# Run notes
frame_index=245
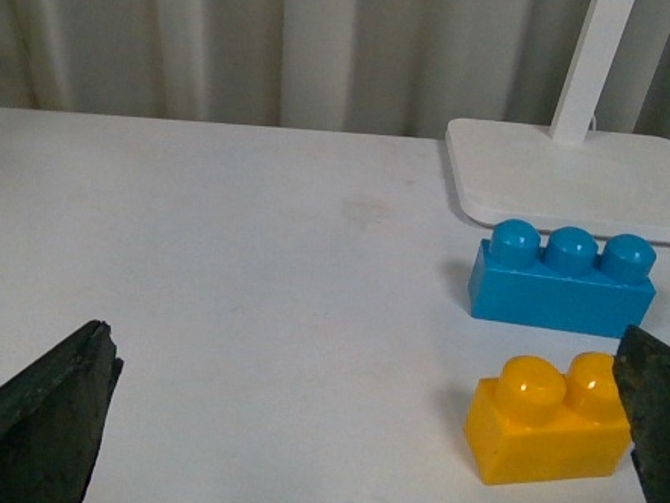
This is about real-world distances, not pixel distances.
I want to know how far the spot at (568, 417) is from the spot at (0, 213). They're about 40.6 cm apart.
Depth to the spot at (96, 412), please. Looks like 9.1 cm.
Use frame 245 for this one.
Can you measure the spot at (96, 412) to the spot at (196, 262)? roughly 32.8 cm
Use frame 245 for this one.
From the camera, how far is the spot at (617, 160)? 55.5 cm, roughly.
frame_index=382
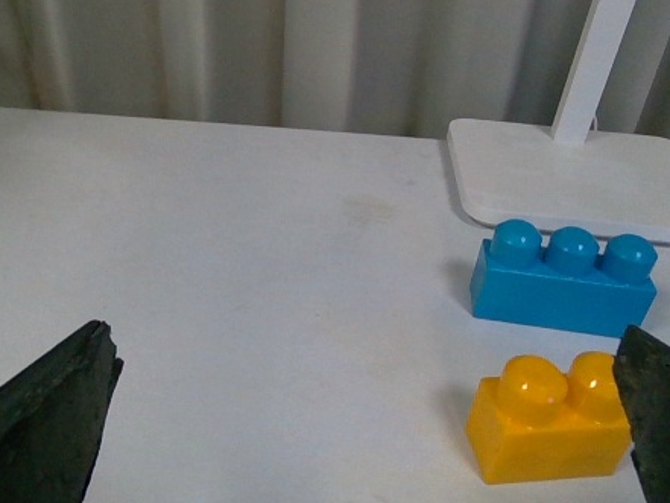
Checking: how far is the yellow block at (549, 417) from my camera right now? Somewhere near 26.5 cm.
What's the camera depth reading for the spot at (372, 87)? I'd say 65.9 cm.
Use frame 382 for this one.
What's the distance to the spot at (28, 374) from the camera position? The depth is 8.1 cm.
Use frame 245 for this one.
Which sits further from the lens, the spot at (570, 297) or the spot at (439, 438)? The spot at (570, 297).
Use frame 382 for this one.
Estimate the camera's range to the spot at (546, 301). It's roughly 37.1 cm from the lens.
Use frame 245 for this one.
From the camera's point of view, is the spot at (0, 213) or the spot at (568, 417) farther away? The farther one is the spot at (0, 213).
